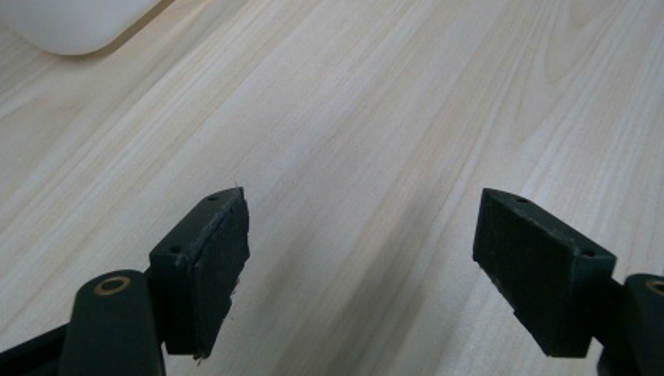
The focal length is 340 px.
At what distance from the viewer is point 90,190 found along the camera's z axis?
5.34 inches

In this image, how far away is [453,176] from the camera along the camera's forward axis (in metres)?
0.143

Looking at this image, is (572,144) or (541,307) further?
(572,144)

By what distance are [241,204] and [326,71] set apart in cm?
9.3

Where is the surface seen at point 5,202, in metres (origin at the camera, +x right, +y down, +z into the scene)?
(-0.128, 0.006, 0.133)

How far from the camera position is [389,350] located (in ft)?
0.389

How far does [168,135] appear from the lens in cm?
14.6

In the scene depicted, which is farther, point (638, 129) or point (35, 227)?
point (638, 129)

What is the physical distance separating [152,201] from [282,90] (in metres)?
0.073

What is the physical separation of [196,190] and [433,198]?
96 millimetres

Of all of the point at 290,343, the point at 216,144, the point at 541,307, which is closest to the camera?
the point at 541,307

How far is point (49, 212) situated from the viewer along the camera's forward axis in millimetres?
132

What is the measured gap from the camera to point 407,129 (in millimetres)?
151

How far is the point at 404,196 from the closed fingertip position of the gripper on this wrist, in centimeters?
3.3

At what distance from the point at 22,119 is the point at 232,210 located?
0.424 ft

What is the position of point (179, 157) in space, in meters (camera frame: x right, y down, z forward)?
(-0.064, -0.013, 0.142)

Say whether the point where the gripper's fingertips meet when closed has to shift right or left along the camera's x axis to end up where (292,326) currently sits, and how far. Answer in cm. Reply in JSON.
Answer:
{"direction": "left", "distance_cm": 2.4}

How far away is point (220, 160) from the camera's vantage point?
142 mm

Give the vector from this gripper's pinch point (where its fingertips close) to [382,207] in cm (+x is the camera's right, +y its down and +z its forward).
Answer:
(1.1, 0.0, 2.4)

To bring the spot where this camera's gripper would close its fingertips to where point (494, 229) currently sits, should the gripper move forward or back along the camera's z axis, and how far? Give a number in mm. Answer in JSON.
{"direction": "back", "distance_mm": 25}

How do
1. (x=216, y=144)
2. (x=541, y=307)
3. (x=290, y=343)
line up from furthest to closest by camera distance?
(x=216, y=144) > (x=290, y=343) > (x=541, y=307)

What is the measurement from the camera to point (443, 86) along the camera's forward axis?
0.160 metres

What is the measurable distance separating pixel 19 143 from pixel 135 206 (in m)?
0.060

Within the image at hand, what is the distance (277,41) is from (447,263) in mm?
128

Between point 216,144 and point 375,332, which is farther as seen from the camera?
point 216,144

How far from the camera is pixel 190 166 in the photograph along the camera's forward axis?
14.1cm

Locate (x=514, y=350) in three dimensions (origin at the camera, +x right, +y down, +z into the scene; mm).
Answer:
(65, 58, 120)
